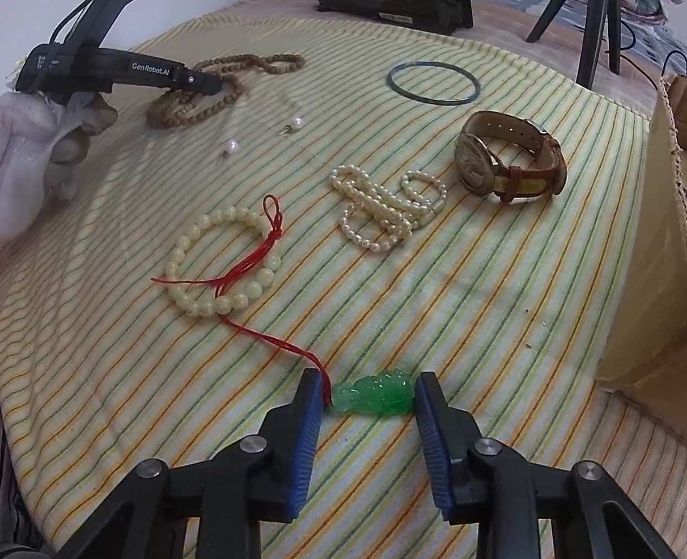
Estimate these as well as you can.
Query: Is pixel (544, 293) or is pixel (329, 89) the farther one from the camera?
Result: Pixel (329, 89).
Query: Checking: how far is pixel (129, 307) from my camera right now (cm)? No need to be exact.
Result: Around 15 cm.
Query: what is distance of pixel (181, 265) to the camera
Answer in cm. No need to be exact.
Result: Around 16 cm.
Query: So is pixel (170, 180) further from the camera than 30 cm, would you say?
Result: No.
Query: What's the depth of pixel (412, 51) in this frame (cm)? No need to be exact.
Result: Around 26 cm.
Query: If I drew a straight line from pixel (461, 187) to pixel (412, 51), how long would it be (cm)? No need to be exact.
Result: Around 18 cm.
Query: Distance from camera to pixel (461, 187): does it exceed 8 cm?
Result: Yes.
